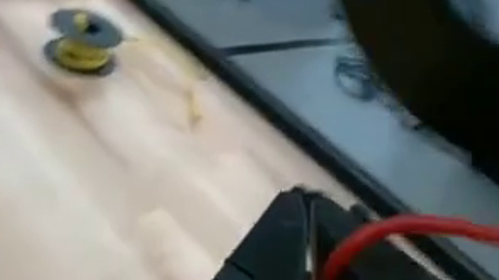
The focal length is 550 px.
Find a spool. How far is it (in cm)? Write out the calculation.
Pixel: (78, 51)
Opposite edges: (77, 73), (90, 12)
Span in the image = √((90 - 77)² + (73 - 12)²) = 62 px
Real span ≈ 6.1 cm
Depth = focal length × real span / span in the image = 550 × 6.1 / 62 = 54.1 cm
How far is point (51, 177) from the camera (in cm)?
38.7
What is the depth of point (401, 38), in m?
0.091
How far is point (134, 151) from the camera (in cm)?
44.6
